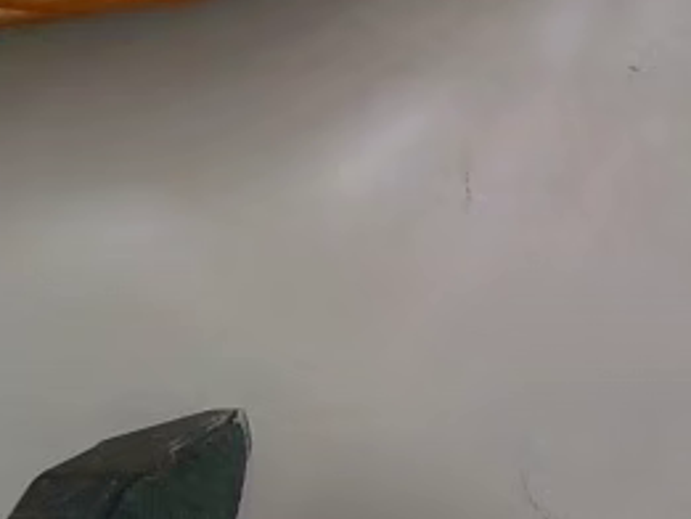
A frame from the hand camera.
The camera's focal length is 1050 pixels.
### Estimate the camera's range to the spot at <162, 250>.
0.136m.

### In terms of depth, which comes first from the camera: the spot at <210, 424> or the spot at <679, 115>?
The spot at <210, 424>.

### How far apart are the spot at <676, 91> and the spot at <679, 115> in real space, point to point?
0.005m.

